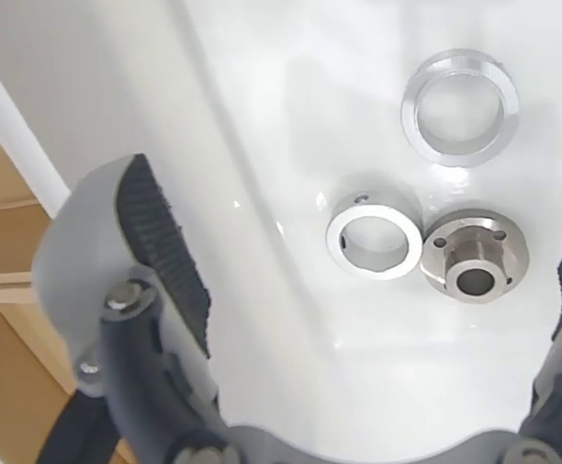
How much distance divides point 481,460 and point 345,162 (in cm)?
17.1

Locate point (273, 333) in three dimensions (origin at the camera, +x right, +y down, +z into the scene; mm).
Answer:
(-4, 68, 313)

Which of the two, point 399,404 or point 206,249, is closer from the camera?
point 206,249

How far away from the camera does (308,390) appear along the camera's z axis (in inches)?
13.33

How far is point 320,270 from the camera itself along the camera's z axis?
26.5 cm

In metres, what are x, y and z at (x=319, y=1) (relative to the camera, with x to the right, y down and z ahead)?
(0.015, -0.097, 0.176)

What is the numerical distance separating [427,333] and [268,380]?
12.9 centimetres

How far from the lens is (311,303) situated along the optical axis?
28.3cm

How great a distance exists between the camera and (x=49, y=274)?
0.098 metres

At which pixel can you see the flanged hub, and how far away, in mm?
[475, 265], 201 mm

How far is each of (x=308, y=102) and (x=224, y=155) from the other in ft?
0.187

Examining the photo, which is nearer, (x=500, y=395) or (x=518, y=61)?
(x=518, y=61)

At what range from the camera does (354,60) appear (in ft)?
0.609

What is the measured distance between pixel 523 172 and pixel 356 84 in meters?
0.089

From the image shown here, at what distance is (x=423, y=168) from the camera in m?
0.206

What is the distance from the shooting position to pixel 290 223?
251 millimetres

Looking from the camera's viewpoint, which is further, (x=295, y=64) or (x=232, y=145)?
(x=232, y=145)

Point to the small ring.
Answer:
(373, 243)

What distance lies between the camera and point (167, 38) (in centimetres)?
20.8
